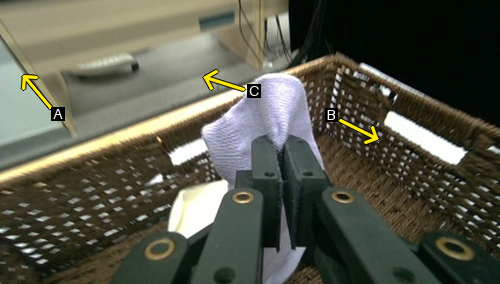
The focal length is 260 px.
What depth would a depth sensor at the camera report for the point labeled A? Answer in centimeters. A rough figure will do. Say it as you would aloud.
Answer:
one hundred nine centimetres
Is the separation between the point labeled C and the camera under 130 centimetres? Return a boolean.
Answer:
false
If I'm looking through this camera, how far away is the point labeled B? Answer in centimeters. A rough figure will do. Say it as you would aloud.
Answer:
thirty-one centimetres
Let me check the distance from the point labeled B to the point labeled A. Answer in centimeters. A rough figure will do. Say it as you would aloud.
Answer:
one hundred forty centimetres
